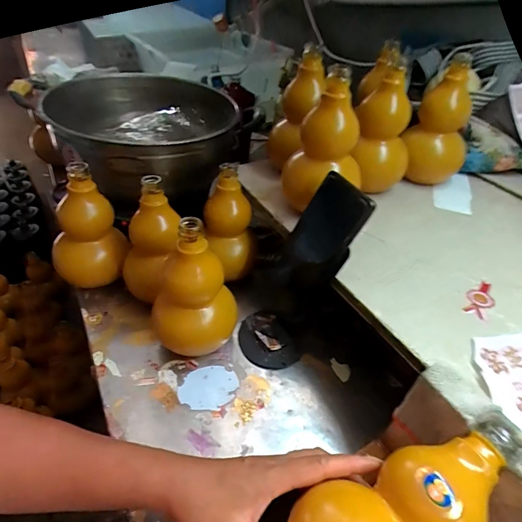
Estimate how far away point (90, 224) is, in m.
0.46
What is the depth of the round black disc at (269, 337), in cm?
49.5
